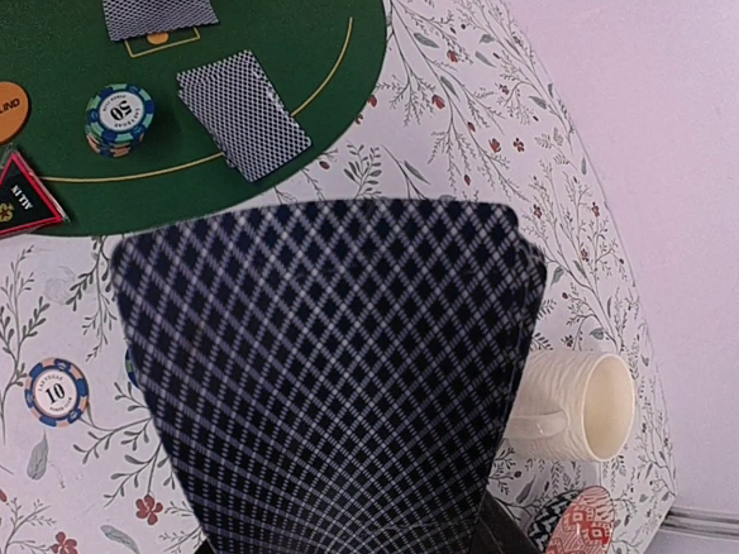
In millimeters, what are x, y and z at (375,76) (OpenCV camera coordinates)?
(6, -174, 346)

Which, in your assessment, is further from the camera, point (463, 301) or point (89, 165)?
point (89, 165)

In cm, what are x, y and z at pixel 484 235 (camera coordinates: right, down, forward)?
(1.6, -0.6, 6.0)

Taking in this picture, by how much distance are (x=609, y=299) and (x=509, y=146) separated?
22.1 cm

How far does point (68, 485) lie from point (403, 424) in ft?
0.786

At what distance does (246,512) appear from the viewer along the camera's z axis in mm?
59

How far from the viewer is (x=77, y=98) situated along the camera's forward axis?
0.736 ft

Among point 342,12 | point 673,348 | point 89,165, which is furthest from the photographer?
point 673,348

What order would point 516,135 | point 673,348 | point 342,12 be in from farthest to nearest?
point 673,348 → point 516,135 → point 342,12

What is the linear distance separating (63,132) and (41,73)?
2.12 inches

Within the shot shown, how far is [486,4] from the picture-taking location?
0.463 meters

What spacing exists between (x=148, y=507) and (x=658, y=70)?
61.7 centimetres

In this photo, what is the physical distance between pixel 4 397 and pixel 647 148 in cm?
63.8

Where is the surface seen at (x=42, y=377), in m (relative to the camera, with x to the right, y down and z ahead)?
(-0.186, 0.057, 0.192)

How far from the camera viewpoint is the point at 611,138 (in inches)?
18.16

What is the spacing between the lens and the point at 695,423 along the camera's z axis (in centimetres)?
47.7

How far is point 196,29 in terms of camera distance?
273 millimetres

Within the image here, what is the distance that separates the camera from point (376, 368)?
0.201 feet

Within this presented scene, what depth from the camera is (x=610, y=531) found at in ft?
1.085

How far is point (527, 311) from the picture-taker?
0.200 ft

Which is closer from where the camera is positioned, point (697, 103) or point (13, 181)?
point (13, 181)

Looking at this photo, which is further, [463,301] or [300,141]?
[300,141]

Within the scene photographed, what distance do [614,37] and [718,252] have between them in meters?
0.281
